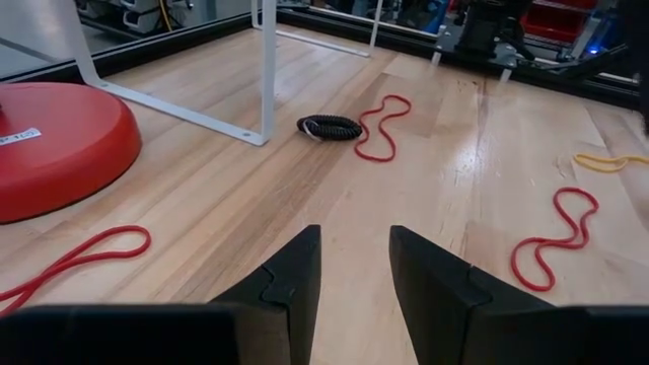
> Distance from camera: which is greater, the spot at pixel column 79, row 227 or the spot at pixel column 333, row 97?
A: the spot at pixel column 79, row 227 B: the spot at pixel column 333, row 97
B: the spot at pixel column 333, row 97
> Camera-to-spot at pixel column 5, row 139 range?
A: 0.206 meters B: 0.142 meters C: 0.298 meters
A: 0.206 meters
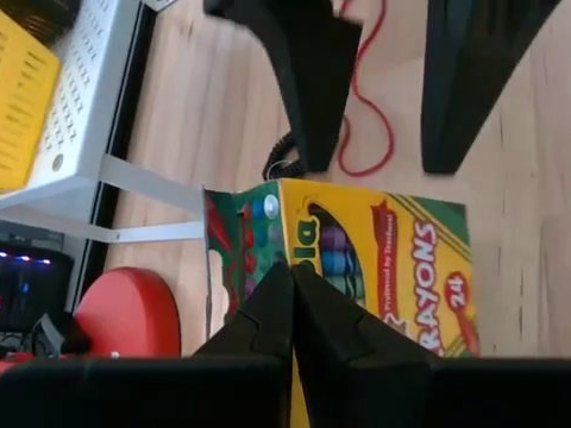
> Distance from camera: which is greater, the spot at pixel column 188, row 295 or the spot at pixel column 326, row 94?
A: the spot at pixel column 326, row 94 B: the spot at pixel column 188, row 295
B: the spot at pixel column 188, row 295
> Camera-to-spot at pixel column 230, row 175 range?
A: 2.794 meters B: 0.658 meters C: 1.356 meters D: 0.319 meters
D: 0.319 meters
